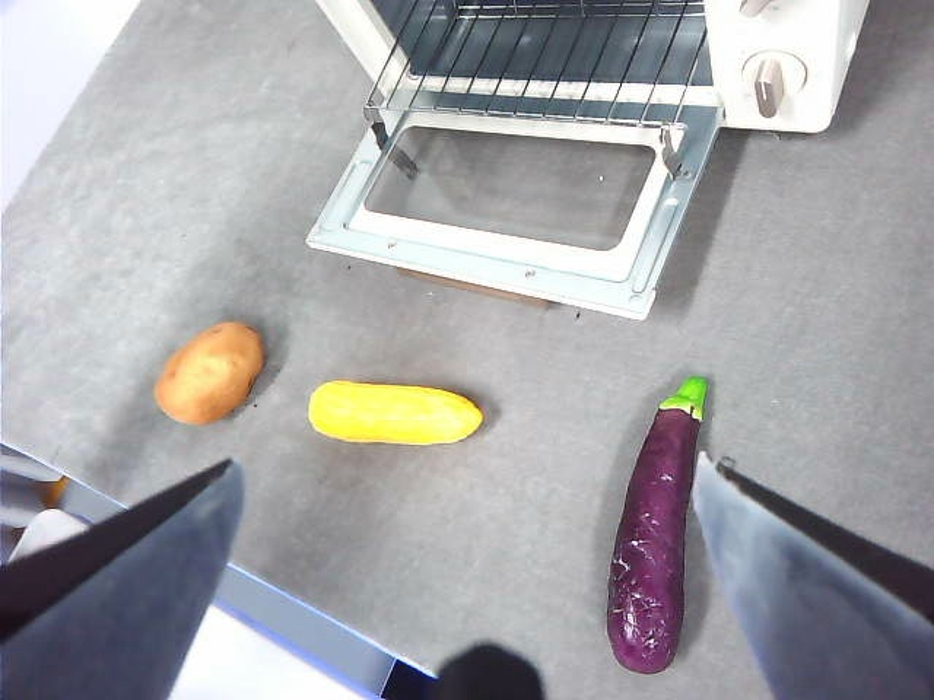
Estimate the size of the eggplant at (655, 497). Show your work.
Real size ≈ 15.0 cm
Edge pixels: (638, 671), (666, 399)
Size in pixels = √((666 − 638)² + (671 − 399)²) = 273 px
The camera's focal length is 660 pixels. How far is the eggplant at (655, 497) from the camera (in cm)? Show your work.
Depth = focal length × real size ÷ size in pixels = 660 × 15.0 ÷ 273 = 36.3 cm
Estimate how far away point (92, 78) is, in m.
0.861
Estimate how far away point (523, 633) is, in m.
0.402
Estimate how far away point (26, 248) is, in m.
0.765
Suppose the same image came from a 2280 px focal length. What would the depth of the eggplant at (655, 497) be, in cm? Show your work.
Depth = focal length × real size ÷ size in pixels = 2280 × 15.0 ÷ 273 = 125.3 cm
